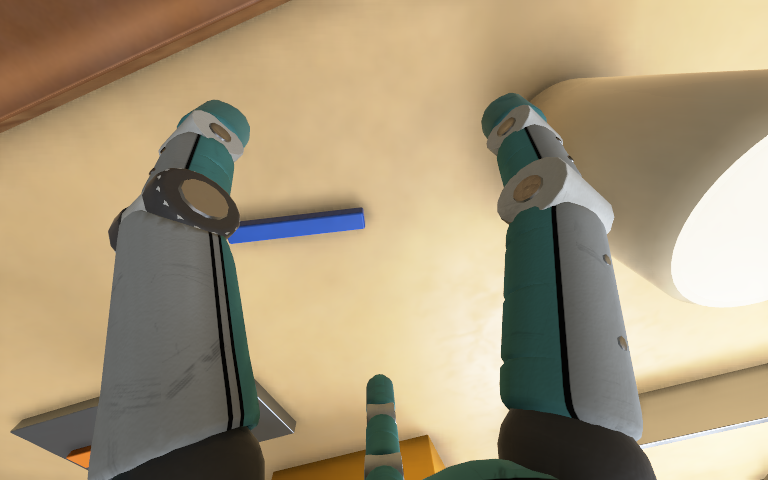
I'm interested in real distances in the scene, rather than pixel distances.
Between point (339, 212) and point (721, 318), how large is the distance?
492mm

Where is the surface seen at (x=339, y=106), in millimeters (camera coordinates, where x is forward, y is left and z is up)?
(202, 33, 99)

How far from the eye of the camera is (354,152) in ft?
0.719

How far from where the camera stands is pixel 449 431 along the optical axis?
0.439m

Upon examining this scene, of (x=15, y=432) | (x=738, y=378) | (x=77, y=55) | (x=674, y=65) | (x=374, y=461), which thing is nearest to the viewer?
(x=374, y=461)

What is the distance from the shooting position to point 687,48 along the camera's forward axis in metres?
0.197

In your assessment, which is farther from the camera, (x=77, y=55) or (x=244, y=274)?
(x=244, y=274)

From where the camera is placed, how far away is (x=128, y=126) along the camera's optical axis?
0.201m

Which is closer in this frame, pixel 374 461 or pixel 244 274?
pixel 374 461

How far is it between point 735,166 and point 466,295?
230mm

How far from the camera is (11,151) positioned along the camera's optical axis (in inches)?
8.05

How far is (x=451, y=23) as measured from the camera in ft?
0.597

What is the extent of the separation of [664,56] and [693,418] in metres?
0.474

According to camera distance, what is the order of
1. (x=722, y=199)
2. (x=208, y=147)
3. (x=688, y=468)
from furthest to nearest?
(x=688, y=468)
(x=722, y=199)
(x=208, y=147)

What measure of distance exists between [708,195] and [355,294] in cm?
25.4

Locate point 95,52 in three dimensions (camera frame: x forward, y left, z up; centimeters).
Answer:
(16.3, 17.3, 11.2)

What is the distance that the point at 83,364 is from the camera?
31.8 centimetres

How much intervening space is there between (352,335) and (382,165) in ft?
0.661

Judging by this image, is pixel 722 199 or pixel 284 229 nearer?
pixel 722 199

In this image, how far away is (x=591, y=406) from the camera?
0.117ft

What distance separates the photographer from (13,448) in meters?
0.393

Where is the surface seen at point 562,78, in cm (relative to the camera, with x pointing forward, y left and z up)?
(20.2, -13.2, 12.0)

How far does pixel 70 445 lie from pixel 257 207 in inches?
18.22
